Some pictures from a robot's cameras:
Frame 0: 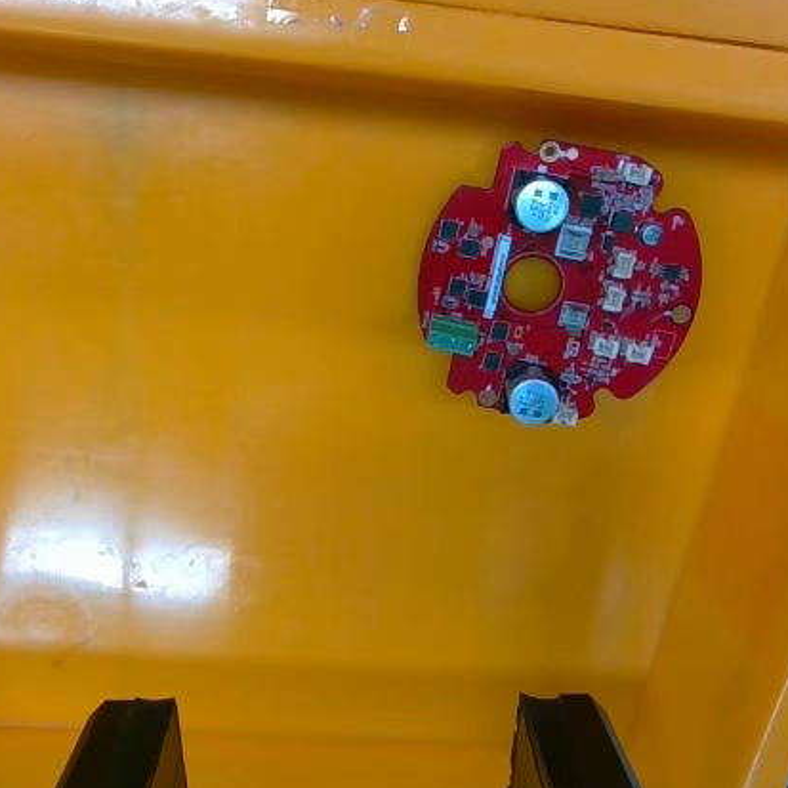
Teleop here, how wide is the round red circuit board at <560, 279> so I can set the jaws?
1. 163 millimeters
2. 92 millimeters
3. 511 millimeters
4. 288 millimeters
2. 92 millimeters
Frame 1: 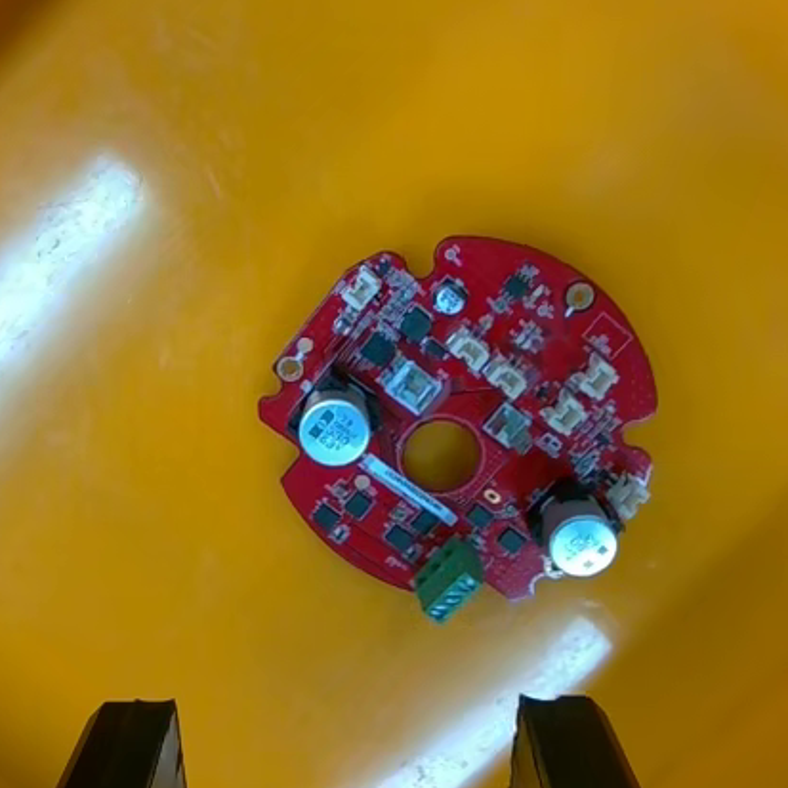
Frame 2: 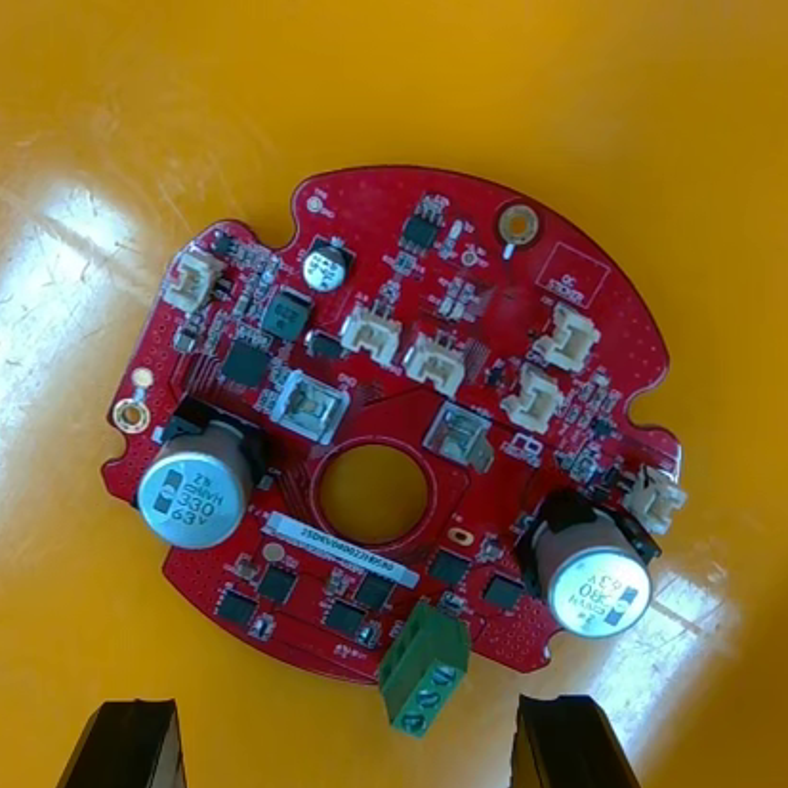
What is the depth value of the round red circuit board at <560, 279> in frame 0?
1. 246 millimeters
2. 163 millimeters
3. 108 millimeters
1. 246 millimeters
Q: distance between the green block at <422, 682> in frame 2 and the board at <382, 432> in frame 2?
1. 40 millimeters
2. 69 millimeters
1. 40 millimeters
